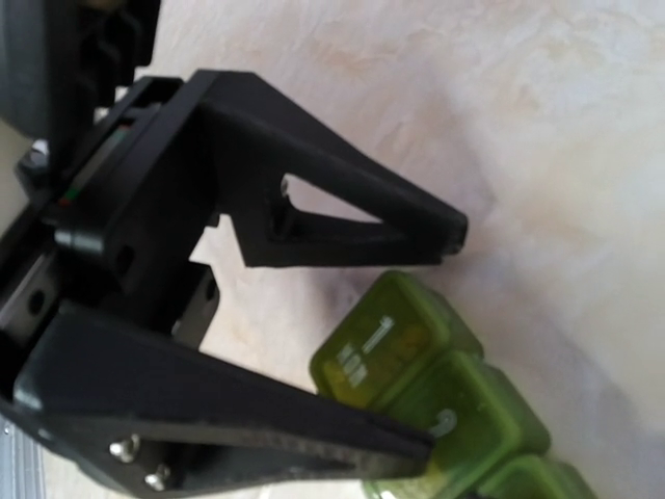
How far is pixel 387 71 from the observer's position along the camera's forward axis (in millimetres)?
210

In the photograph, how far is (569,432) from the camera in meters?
0.113

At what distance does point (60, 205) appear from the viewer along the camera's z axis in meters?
0.117

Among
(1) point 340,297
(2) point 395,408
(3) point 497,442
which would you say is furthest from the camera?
(1) point 340,297

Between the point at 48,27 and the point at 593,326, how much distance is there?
124 millimetres

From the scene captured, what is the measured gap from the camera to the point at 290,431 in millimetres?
94

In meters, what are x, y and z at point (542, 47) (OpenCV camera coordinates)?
(0.067, -0.063, 0.153)

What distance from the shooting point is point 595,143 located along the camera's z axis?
0.428 ft

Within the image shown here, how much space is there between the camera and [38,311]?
0.109m

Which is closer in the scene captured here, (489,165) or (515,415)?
(515,415)

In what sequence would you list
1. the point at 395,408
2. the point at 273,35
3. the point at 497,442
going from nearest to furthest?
the point at 497,442
the point at 395,408
the point at 273,35

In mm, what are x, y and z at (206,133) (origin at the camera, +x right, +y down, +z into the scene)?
(-34, -33, 146)

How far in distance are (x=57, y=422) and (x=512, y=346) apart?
0.106m

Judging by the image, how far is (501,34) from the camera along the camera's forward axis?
168 mm

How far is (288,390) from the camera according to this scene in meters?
0.098

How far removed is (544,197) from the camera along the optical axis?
0.138 m

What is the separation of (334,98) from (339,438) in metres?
0.171

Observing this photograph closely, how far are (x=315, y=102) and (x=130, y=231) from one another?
0.147 m

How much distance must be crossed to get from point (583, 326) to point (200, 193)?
11.1 centimetres

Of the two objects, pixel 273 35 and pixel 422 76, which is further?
pixel 273 35

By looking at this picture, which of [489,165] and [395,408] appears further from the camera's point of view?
[489,165]

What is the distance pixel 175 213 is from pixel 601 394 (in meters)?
0.115

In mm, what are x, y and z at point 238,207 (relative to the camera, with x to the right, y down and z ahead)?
(-29, -14, 169)
